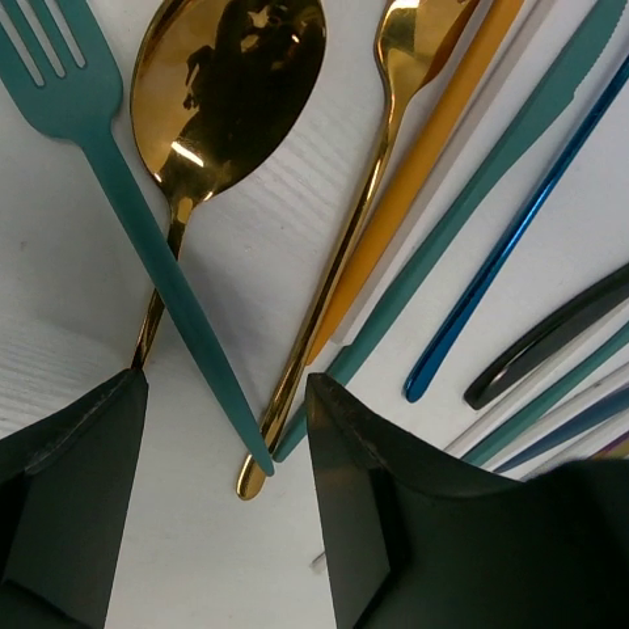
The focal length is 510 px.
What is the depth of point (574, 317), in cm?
20.9
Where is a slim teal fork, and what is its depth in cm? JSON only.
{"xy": [72, 105], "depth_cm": 10.8}
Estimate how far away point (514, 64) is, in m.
0.141
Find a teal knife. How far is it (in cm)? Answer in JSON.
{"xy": [553, 95], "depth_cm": 15.1}
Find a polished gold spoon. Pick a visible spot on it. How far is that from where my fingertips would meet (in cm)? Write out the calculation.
Where the fingertips would meet: pixel (224, 380), depth ≈ 14.9 cm
Polished gold spoon: pixel (227, 68), depth ≈ 11.4 cm
Ahead = object depth - fingertip depth = 11.4 - 14.9 = -3.5 cm
Right of the fingertips ≈ 0.2 cm
Down from the fingertips ≈ -7.4 cm
Straight-line distance = √(ahead² + right² + down²) = √((-3.5)² + 0.2² + (-7.4)²) = 8.2 cm
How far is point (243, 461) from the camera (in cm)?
19.2
